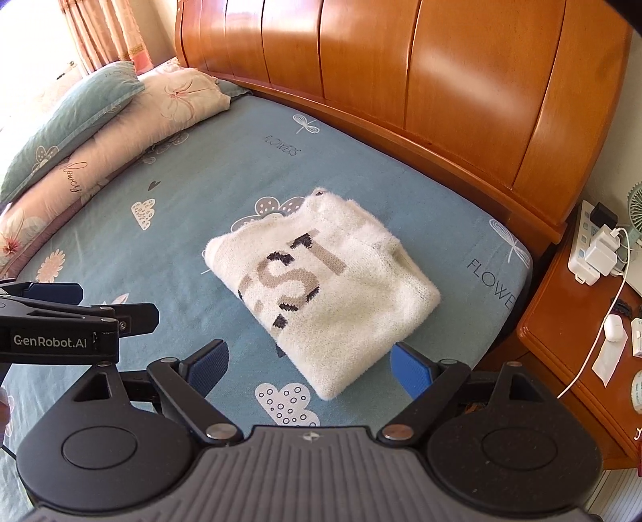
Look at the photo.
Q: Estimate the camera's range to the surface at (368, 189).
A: 57.1 cm.
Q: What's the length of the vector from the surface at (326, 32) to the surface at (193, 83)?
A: ~53.1 cm
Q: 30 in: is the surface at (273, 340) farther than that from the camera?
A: no
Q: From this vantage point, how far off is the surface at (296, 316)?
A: 37.8 cm from the camera.
